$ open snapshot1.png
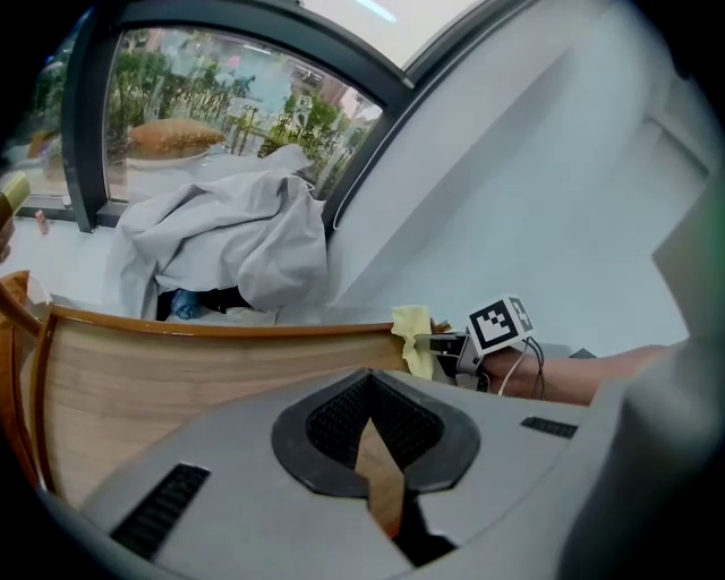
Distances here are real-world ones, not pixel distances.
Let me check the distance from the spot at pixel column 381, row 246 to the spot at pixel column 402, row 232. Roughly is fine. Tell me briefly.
0.06m
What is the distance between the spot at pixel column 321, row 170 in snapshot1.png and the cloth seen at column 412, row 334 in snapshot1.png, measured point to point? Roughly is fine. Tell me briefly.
Roughly 0.76m in a straight line.
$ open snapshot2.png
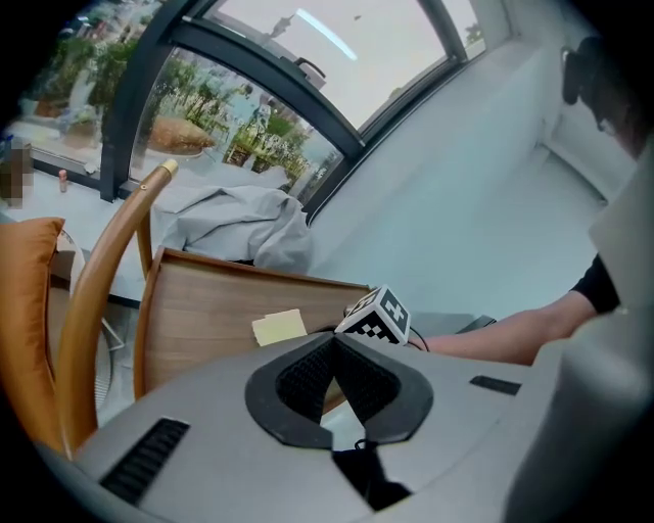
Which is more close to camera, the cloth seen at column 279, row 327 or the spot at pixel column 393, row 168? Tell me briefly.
The cloth seen at column 279, row 327, I think.
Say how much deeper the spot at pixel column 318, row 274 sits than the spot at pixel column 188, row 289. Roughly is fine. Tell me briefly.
0.53m farther.
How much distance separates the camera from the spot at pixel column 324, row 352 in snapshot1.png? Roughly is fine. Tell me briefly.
0.22m or so.
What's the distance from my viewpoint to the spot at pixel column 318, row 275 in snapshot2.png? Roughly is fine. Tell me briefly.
I'd estimate 0.73m.
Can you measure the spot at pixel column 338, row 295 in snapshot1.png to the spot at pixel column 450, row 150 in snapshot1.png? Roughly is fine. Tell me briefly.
That's roughly 0.44m.
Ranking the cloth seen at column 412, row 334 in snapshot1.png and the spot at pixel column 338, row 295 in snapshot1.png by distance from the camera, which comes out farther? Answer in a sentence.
The spot at pixel column 338, row 295 in snapshot1.png is farther.
